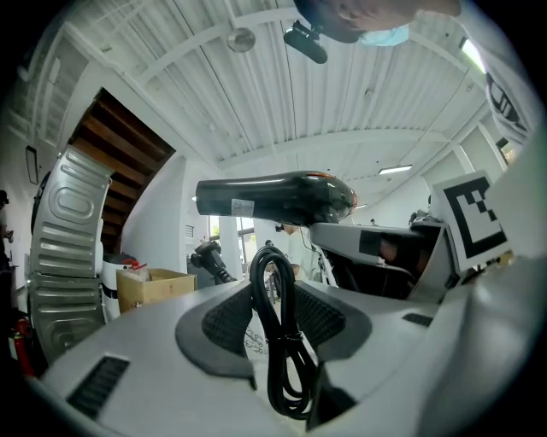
Compare the depth of point column 307, row 186 and point column 192, row 278. Which is farther? Use a full sentence.
Answer:
As for point column 307, row 186 and point column 192, row 278, the farther away is point column 192, row 278.
I'd like the distance from the camera to point column 373, row 149. Roughly is fine. Use a full sentence.
Answer:
The distance from the camera to point column 373, row 149 is 2.2 m.
Determine the distance from point column 318, row 108 to point column 226, row 157. Roughly is fine. Use a full sentence.
Answer:
From point column 318, row 108 to point column 226, row 157 it is 1.6 m.
Quick one: depth of point column 226, row 157? Roughly is fine. Use a full sentence.
Answer:
Relative to the camera, point column 226, row 157 sits at a depth of 2.0 m.
What's the depth to point column 256, row 127? Roughly is fine. Tell me briefly.
Answer:
Point column 256, row 127 is at a depth of 1.6 m.
Does point column 318, row 108 lie farther from the camera than point column 230, row 231? Return a boolean.
Answer:
False
Roughly how far is point column 192, row 278 from point column 230, row 231 in the actual scene? Roughly is fine. Use a full sentence.
Answer:
The distance of point column 192, row 278 from point column 230, row 231 is about 1.1 m.
What's the as-the-crow-flies distance from point column 307, row 186 to point column 256, row 127? Roughly is fine. Use a full sentence.
Answer:
The estimated distance from point column 256, row 127 to point column 307, row 186 is 1.9 m.
